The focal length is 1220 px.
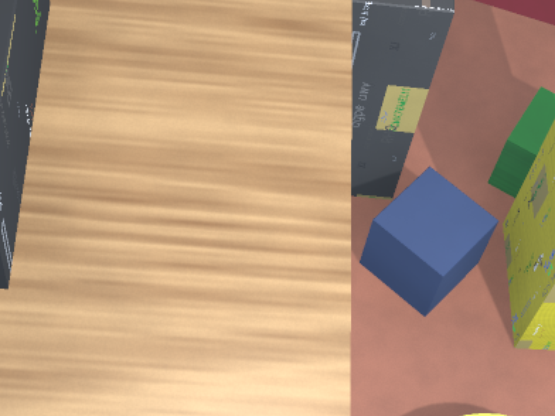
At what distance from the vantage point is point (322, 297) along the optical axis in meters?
0.414

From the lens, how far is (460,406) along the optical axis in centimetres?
70.0

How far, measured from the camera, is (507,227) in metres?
0.756

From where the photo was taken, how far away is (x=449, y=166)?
788 millimetres

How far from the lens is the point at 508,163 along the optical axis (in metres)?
0.758

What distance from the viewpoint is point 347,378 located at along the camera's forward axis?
1.311ft
